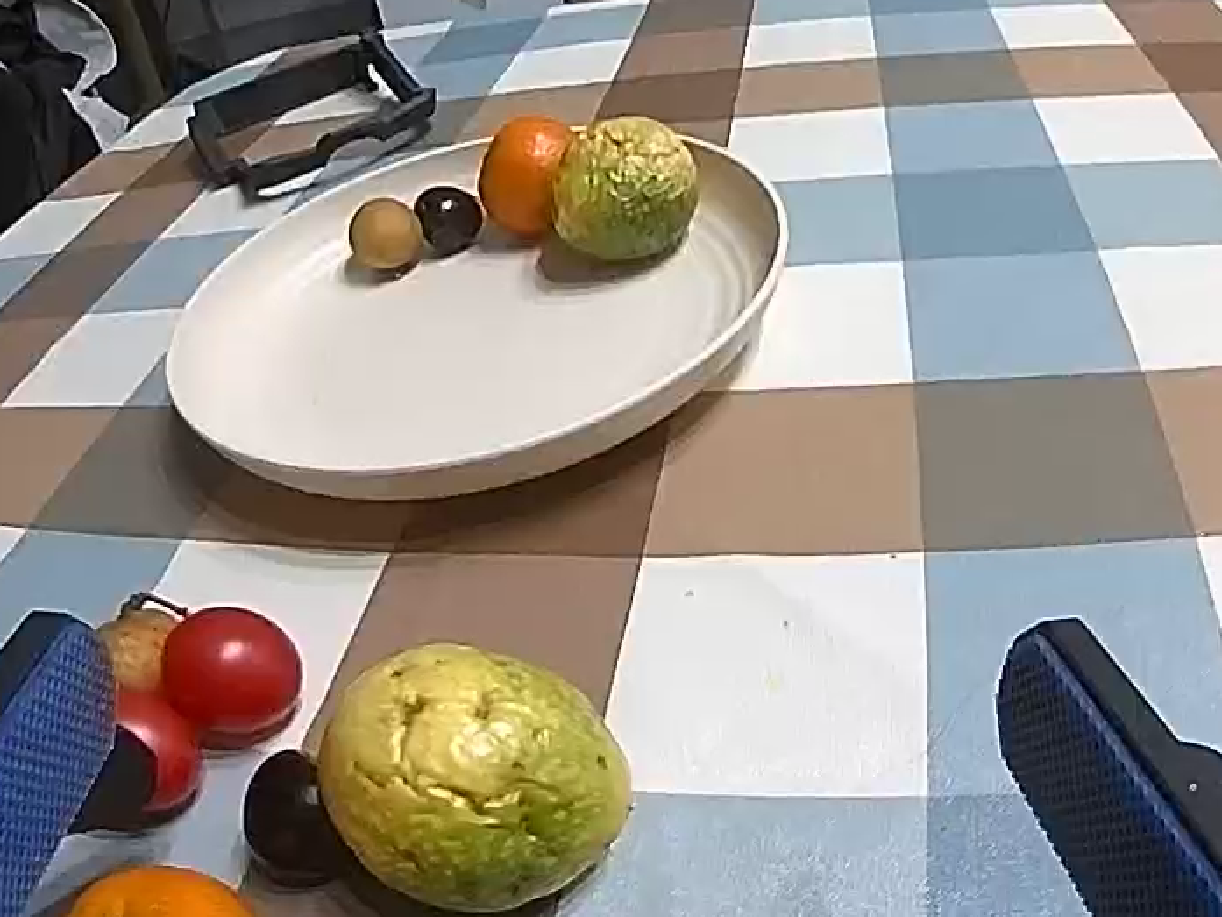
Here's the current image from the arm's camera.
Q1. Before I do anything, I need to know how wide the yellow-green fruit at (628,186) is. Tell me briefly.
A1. Just about 1.8 inches.

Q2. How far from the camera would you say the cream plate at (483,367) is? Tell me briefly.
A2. About 12.9 inches from the camera.

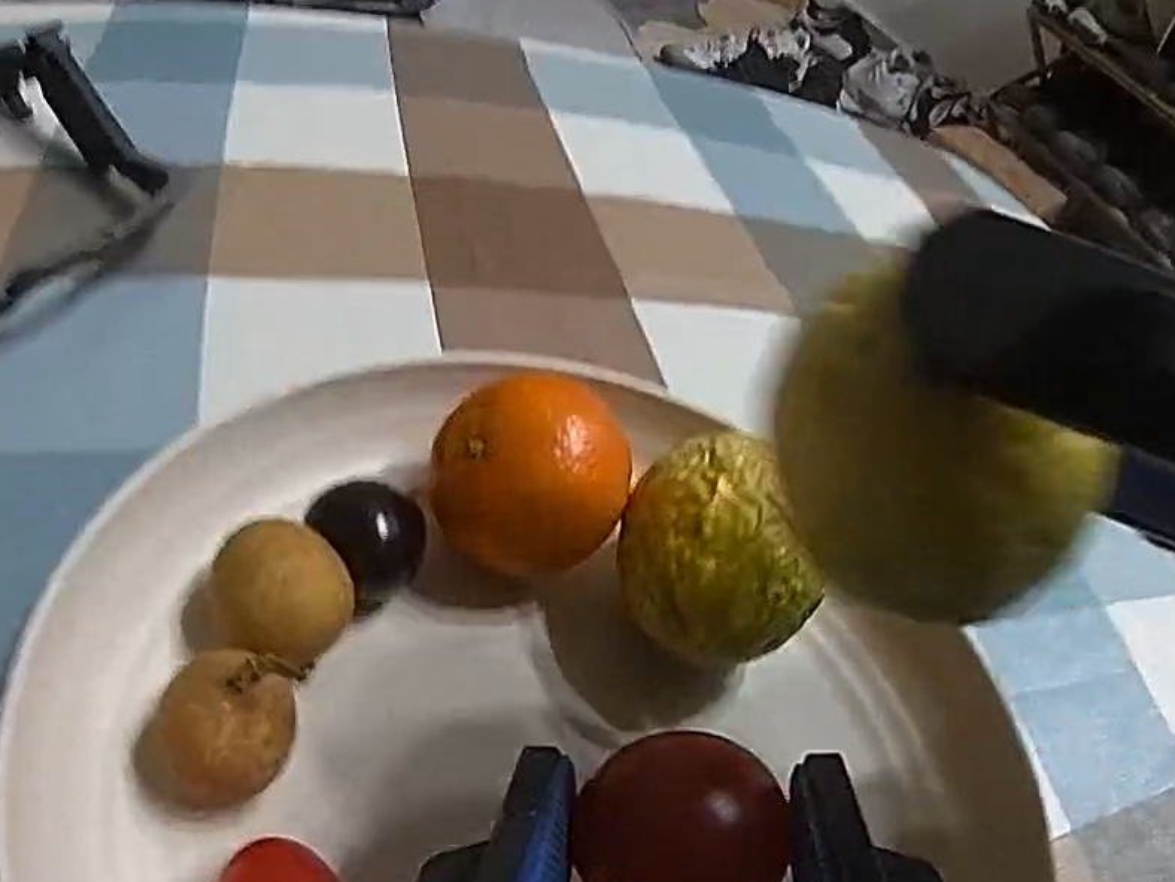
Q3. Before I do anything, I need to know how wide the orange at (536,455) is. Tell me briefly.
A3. Just about 1.5 inches.

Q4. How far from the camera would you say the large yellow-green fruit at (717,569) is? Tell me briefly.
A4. About 6.8 inches from the camera.

